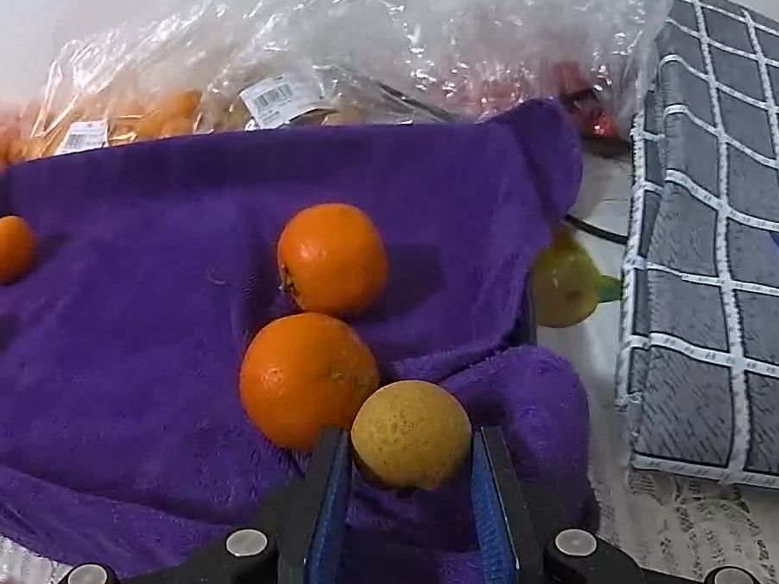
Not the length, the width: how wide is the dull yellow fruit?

2.6 cm

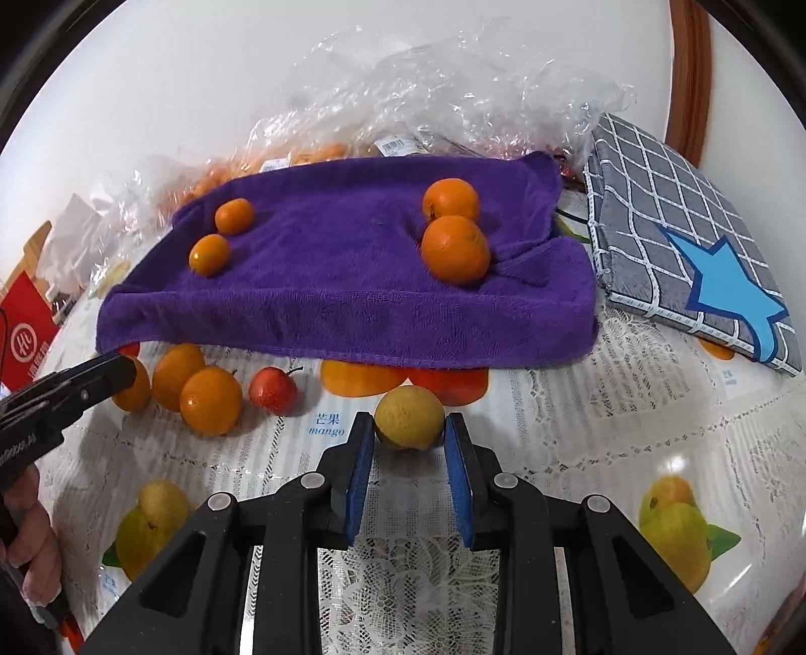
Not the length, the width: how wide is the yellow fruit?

2.6 cm

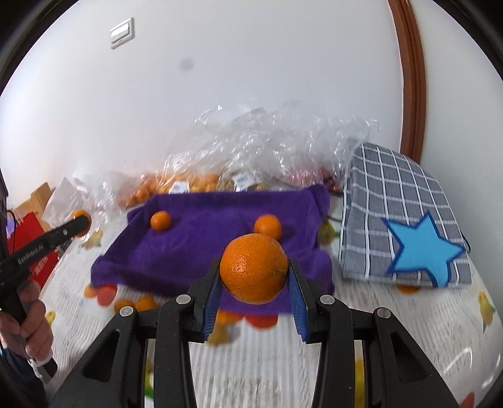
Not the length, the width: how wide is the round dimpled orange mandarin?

3.7 cm

